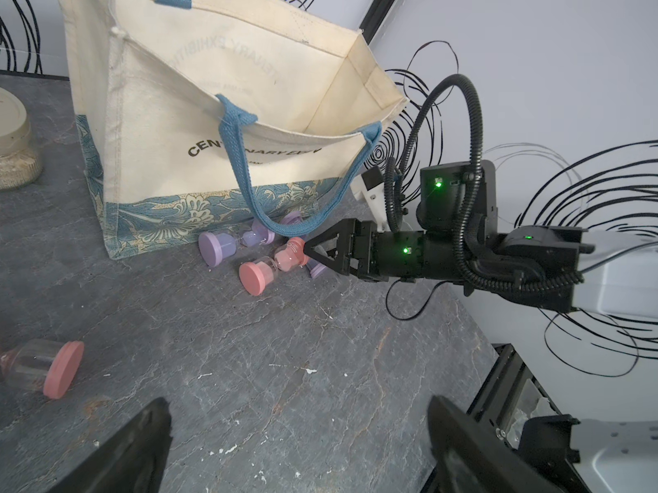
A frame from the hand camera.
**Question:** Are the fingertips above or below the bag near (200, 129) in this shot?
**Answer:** Below.

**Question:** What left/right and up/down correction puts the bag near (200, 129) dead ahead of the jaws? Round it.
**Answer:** 9 cm to the left / 7 cm up.

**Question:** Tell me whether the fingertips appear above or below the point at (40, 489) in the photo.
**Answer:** Above.

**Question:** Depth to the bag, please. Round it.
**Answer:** 25 cm.

